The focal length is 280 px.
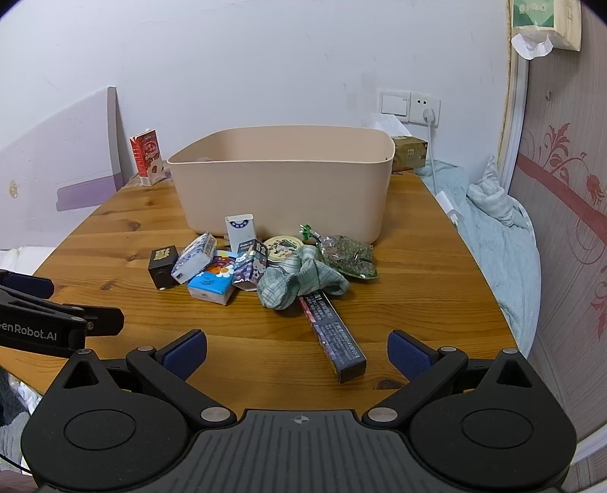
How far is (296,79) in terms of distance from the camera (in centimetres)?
62.2

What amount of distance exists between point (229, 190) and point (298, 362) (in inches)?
8.28

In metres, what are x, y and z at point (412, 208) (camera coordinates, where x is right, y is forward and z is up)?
(0.186, 0.446, 0.098)

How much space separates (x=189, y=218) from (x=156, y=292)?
0.121m

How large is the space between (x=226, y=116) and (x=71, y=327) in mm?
750

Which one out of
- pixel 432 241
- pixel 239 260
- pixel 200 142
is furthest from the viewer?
pixel 200 142

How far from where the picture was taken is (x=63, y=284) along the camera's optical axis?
32.8 centimetres

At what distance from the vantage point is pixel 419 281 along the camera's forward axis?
1.010 ft

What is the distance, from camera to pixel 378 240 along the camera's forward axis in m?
0.375

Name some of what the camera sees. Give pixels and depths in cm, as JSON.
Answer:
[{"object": "checked cloth", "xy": [296, 282], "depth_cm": 25.4}, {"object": "long dark carton", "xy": [334, 338], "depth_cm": 22.6}]

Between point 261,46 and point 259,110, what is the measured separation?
18.5 centimetres

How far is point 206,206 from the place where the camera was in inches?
13.76

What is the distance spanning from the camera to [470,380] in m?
0.079

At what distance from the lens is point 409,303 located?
28.3cm

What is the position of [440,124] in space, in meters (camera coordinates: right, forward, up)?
(0.385, 0.650, 0.397)

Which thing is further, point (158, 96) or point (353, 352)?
point (158, 96)

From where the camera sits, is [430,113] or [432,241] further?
[430,113]

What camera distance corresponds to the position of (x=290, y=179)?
0.296 m
